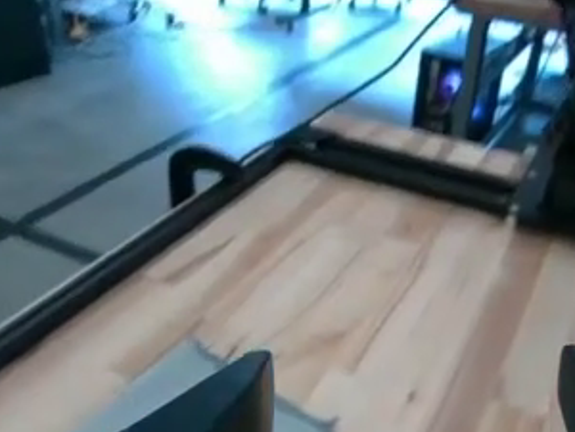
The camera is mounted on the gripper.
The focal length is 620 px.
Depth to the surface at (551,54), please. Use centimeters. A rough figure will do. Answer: 359
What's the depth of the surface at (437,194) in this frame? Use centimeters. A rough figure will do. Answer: 78
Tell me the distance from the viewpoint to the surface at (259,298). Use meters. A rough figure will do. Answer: 0.60
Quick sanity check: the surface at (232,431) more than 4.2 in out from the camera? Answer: no
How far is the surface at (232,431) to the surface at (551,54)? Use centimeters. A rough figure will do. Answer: 397
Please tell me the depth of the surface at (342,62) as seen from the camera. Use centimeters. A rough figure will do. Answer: 427
